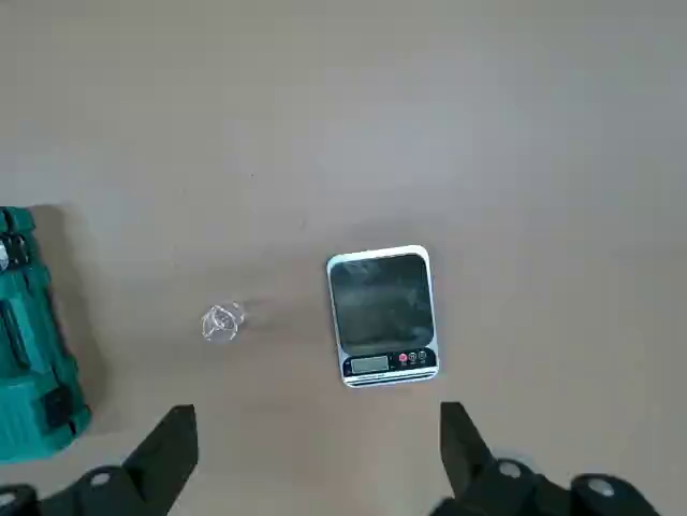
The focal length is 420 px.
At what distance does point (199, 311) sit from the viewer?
24.50 inches

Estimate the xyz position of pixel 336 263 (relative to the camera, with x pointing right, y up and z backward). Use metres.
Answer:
(-0.012, -0.006, -0.590)

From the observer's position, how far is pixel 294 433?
0.650 metres

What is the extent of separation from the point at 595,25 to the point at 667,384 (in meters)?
0.541

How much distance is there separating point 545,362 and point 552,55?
17.48 inches

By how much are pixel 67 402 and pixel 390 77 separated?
0.651m

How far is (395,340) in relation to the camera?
0.603m

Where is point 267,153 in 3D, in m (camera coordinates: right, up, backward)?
(-0.109, 0.151, -0.588)

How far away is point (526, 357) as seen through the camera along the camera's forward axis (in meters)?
0.631

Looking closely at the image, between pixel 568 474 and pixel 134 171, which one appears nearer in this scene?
pixel 134 171

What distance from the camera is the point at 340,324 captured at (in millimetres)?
603

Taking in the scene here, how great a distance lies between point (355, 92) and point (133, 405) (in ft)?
1.897

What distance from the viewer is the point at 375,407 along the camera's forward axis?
64.4cm

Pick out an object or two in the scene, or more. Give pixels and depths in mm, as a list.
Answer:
- small measuring cup (221, 321): 622 mm
- scale (383, 305): 596 mm
- dark latches (58, 406): 577 mm

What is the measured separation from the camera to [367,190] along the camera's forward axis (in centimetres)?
59.6

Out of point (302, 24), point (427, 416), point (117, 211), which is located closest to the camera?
point (302, 24)

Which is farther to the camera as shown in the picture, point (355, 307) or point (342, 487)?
point (342, 487)

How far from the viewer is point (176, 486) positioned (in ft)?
0.414
